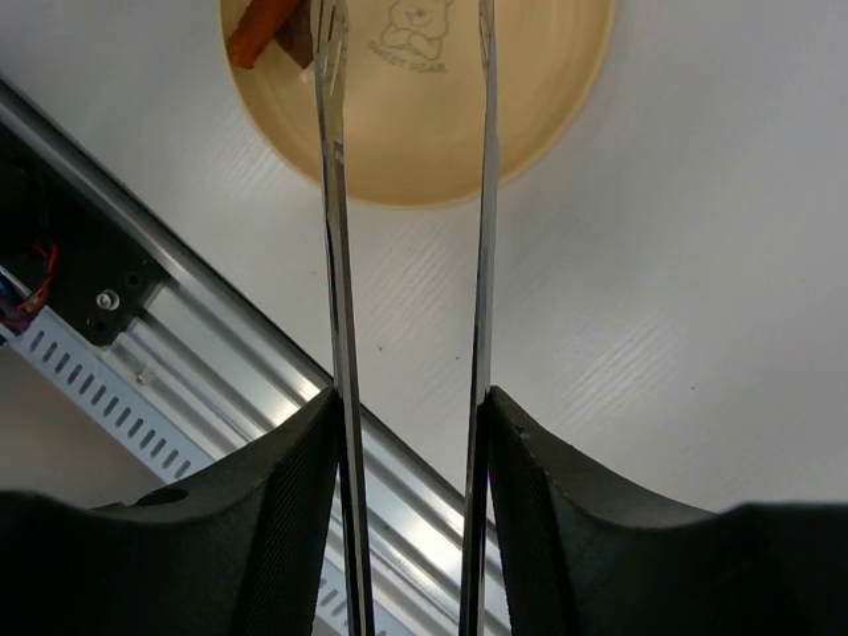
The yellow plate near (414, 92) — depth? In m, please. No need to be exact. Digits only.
0.28

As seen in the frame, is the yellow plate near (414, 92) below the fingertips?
no

